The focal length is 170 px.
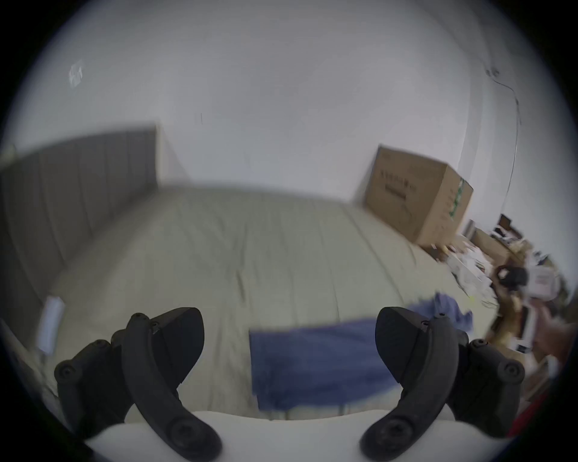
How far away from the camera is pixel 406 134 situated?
1065 mm

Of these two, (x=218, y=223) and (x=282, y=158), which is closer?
(x=218, y=223)

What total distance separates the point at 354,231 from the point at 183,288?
2.561 feet

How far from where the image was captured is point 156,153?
76.3 cm

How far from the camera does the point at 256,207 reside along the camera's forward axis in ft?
2.735

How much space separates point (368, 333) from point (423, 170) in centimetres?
93.4

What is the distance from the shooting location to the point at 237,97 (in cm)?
77.2

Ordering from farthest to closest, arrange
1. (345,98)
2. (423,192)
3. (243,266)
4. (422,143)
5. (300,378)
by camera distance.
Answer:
(422,143) > (345,98) > (423,192) > (243,266) > (300,378)

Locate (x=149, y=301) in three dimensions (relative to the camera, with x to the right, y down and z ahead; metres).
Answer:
(-0.302, 0.150, 0.268)

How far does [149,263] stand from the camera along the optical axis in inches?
14.00

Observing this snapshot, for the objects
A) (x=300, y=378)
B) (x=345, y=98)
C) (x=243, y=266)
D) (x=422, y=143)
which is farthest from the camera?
(x=422, y=143)

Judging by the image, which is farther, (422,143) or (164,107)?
(422,143)

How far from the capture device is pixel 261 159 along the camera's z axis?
100.2cm

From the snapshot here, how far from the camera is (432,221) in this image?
29.73 inches

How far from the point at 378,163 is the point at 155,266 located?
1.430m

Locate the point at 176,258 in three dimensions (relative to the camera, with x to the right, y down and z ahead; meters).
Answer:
(-0.312, 0.074, 0.406)

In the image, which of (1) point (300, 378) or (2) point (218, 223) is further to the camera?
(2) point (218, 223)

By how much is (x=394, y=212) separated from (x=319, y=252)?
0.715 meters

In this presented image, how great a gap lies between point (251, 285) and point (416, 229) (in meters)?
0.917

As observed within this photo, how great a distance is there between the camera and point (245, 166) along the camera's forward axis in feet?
3.288

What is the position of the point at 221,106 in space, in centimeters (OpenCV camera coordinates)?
(-39.9, -73.6, 78.1)

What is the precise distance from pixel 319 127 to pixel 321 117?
0.068 m

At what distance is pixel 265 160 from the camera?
1011 millimetres
